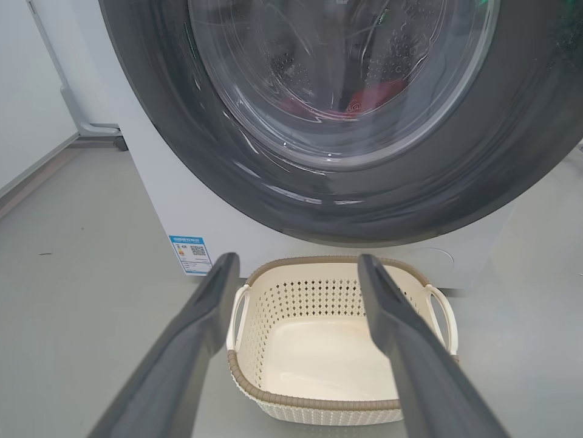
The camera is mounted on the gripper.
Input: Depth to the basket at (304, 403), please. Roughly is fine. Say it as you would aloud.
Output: Twelve inches.
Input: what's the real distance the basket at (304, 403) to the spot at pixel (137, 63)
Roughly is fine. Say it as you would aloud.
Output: Seventeen inches.
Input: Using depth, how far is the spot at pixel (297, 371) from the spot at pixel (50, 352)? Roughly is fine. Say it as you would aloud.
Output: Eighteen inches.
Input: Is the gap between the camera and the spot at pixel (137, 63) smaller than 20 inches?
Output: Yes.
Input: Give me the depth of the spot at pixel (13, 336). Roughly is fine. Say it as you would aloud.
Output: Twenty-two inches.
